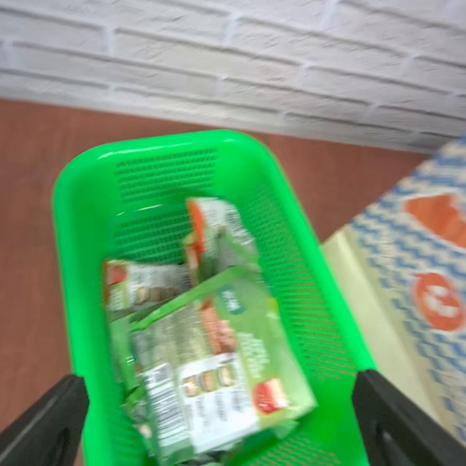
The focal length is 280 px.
- The green perforated basket near (69, 265) and the condiment packets near (210, 353), which one is more close to the robot fingers?
- The condiment packets.
